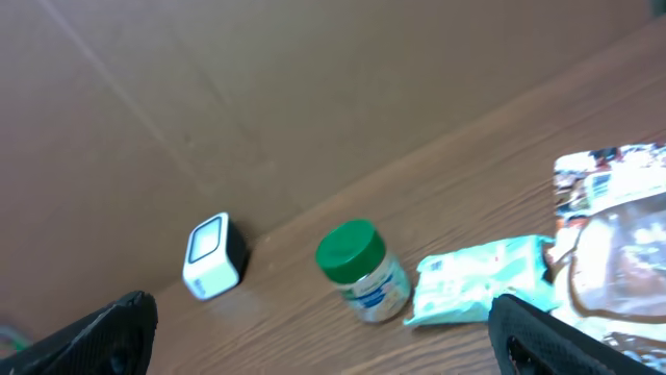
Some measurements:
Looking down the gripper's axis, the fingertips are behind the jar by 0.172 meters.
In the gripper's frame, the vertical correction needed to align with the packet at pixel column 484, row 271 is 0.113 meters down.
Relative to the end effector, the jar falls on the right.
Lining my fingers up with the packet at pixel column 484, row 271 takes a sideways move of 0.130 meters right.
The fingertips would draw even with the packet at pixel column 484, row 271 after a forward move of 0.158 meters.
